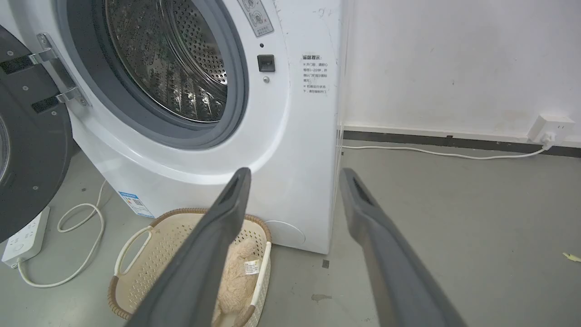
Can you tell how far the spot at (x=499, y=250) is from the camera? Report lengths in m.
about 0.535 meters
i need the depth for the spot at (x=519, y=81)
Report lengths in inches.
about 25.2 inches
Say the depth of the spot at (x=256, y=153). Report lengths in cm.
about 40.4 centimeters
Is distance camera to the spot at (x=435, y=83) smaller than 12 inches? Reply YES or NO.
NO
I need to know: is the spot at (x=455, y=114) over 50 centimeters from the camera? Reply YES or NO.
YES
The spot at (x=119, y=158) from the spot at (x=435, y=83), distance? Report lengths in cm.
about 92.5 centimeters
